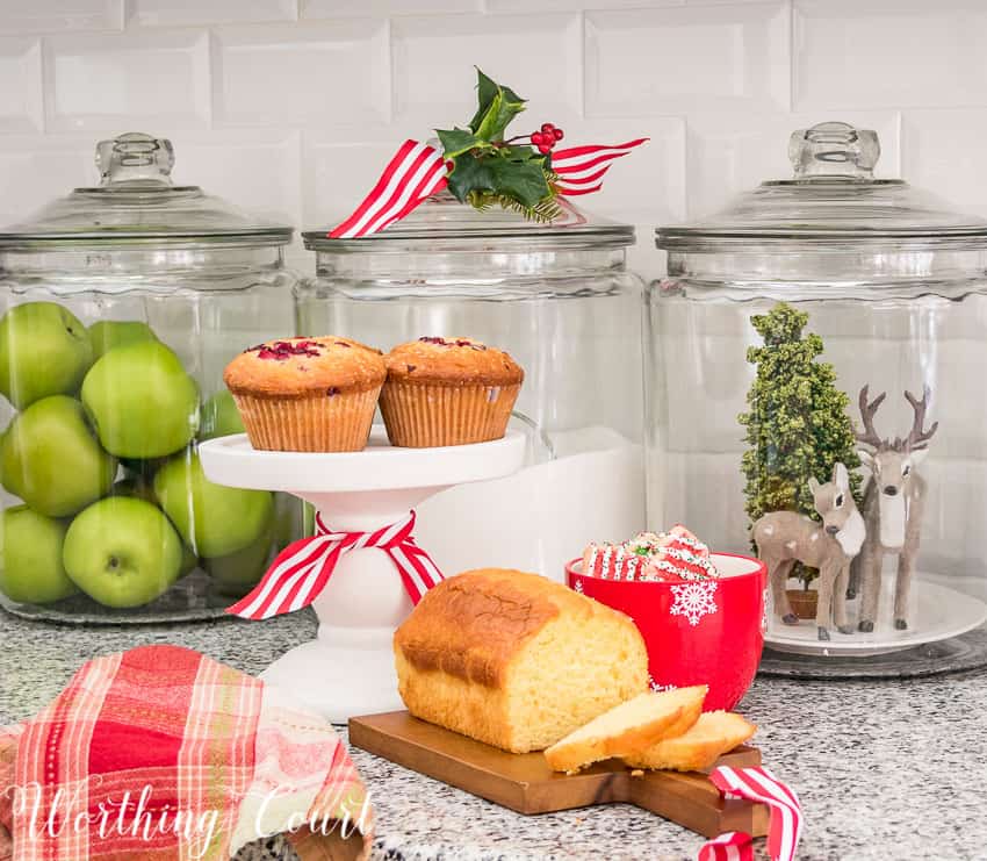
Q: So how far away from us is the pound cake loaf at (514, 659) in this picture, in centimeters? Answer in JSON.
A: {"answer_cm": 118.2}
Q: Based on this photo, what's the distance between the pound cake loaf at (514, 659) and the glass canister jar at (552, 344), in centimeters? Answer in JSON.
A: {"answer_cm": 32.7}
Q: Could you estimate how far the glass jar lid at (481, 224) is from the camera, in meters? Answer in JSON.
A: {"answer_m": 1.424}
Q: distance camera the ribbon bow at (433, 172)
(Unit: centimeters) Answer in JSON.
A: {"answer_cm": 139.1}
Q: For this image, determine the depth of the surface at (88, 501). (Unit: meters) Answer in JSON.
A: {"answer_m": 1.496}
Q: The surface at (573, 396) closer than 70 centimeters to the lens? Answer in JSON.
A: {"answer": false}
